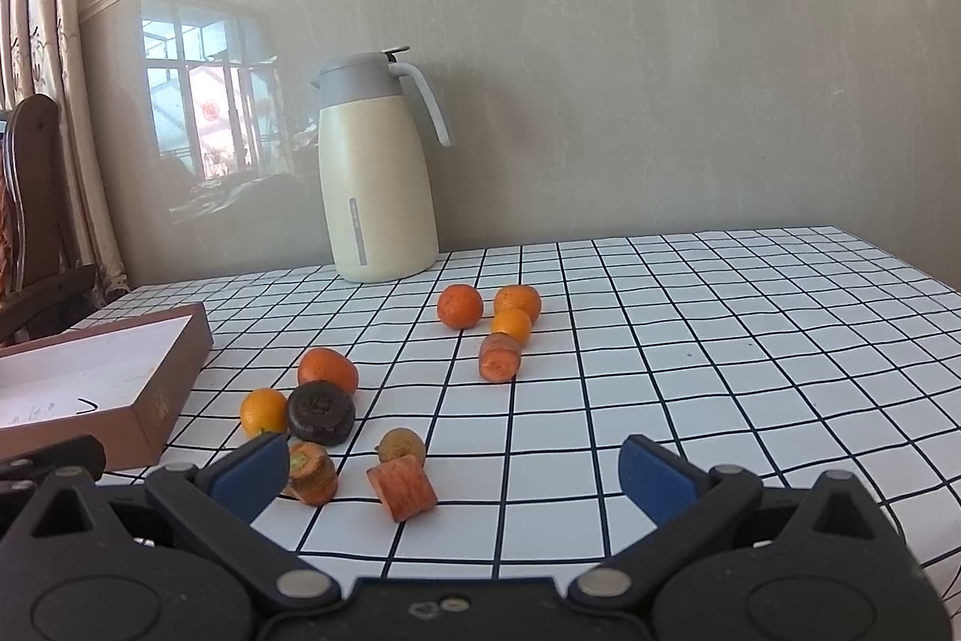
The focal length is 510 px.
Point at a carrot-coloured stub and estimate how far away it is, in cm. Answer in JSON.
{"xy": [499, 358], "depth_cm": 33.4}
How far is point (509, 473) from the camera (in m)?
0.254
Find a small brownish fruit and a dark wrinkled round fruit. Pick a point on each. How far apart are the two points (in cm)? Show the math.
Small brownish fruit: at (402, 445), depth ≈ 25.2 cm
Dark wrinkled round fruit: at (320, 412), depth ≈ 29.2 cm
Gap in the image plane ≈ 5.4 cm
Depth gap = 29.2 - 25.2 = 4.0 cm
Distance = √(gap in the image plane² + depth gap²) = √(5.4² + 4.0²) = 6.7 cm
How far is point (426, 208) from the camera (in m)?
0.599
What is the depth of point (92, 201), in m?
0.721
